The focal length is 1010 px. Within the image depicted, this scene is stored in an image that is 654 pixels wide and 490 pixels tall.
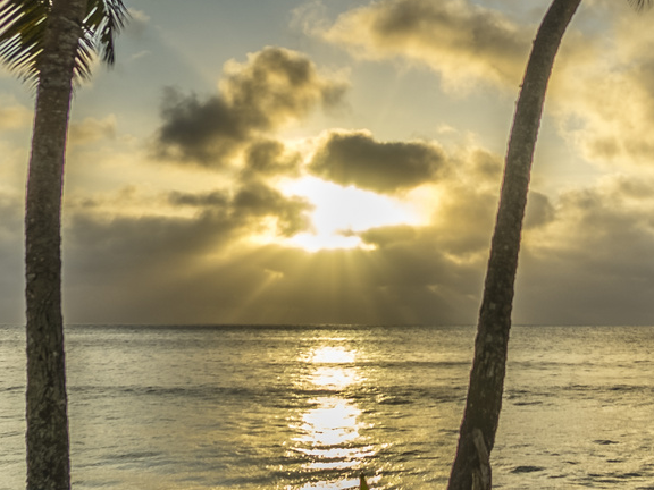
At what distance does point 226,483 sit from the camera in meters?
21.4

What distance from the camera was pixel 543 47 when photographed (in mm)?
9305

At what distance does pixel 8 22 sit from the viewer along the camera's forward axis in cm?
958

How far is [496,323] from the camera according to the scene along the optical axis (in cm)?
884

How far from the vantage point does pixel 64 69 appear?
295 inches

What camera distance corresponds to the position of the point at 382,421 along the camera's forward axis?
114ft

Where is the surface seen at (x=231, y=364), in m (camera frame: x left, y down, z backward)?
(6.41, 8.35, -72.25)

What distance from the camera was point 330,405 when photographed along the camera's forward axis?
40.7 meters

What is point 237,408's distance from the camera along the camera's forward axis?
38.3 meters

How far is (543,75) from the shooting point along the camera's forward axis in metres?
9.17
